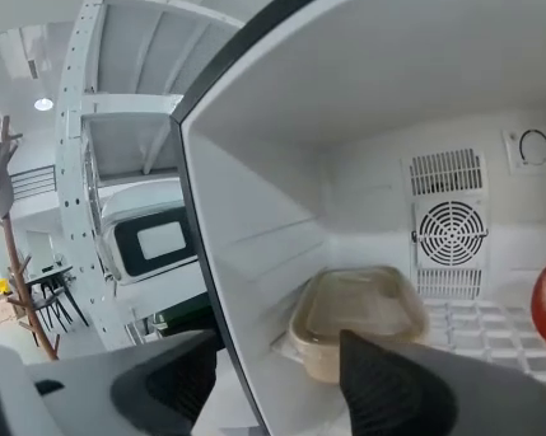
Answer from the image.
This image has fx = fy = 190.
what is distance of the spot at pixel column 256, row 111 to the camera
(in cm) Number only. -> 14.6
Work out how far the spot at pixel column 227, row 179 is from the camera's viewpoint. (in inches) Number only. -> 6.9
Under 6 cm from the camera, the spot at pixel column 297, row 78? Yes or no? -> No.
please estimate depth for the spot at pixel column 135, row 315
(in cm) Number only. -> 30.3
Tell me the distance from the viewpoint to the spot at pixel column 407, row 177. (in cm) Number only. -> 21.7
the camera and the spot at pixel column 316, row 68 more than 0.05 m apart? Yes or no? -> Yes.
